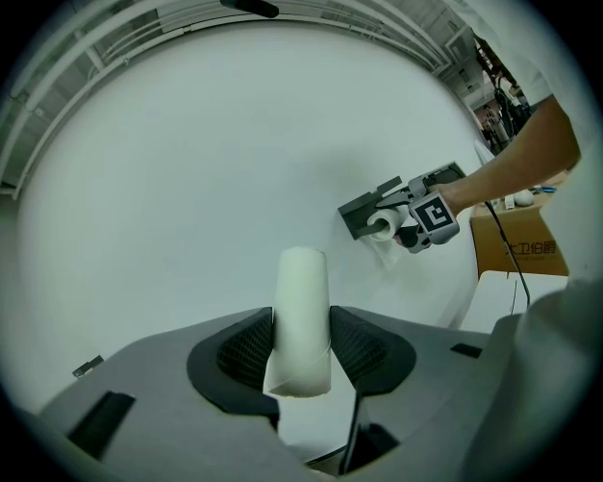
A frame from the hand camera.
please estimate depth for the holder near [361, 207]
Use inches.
14.2 inches
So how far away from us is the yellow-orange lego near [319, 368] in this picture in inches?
No yellow-orange lego in view, so I can't say.
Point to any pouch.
This photo doesn't show any pouch.
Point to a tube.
[300, 316]
